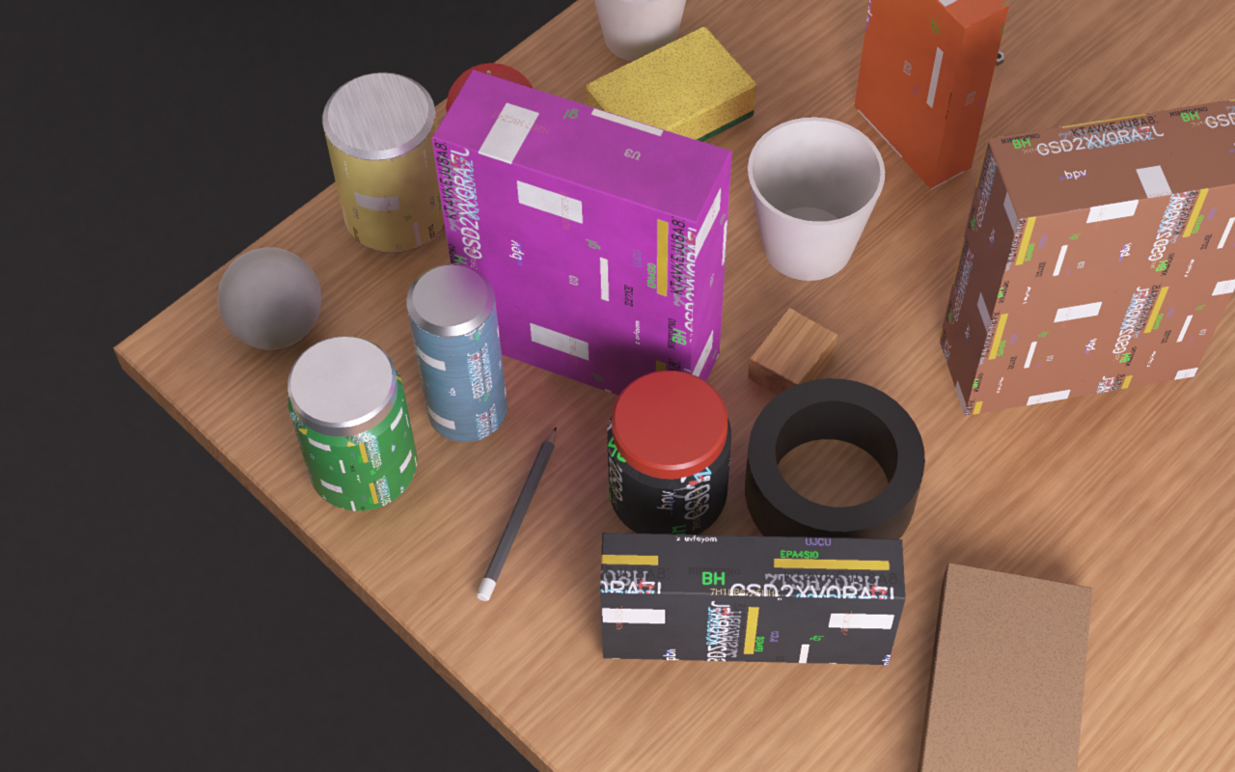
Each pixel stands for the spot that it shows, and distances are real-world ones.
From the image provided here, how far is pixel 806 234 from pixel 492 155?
0.816 feet

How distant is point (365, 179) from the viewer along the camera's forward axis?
1.253 meters

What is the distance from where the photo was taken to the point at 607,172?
108.6cm

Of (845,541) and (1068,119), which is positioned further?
(1068,119)

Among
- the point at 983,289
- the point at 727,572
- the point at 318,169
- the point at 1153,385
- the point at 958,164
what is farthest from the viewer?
the point at 318,169

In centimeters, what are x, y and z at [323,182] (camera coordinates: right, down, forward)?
(-35.5, -24.5, 230.0)

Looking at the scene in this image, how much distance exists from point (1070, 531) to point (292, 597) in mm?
1030

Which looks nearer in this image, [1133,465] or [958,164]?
[1133,465]

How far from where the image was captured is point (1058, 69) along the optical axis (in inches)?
55.32

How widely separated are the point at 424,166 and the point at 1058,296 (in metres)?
0.421

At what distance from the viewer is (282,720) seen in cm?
193.6

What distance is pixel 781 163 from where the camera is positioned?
4.259 ft

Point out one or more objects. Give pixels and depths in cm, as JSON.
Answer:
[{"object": "box", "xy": [1093, 258], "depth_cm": 111.5}]

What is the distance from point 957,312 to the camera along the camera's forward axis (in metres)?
1.223

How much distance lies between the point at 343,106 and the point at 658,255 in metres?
0.272

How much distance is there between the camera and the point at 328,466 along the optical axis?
3.825 feet

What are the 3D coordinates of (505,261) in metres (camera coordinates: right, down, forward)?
(-0.070, -0.077, 1.180)

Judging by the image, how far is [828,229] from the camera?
4.059ft
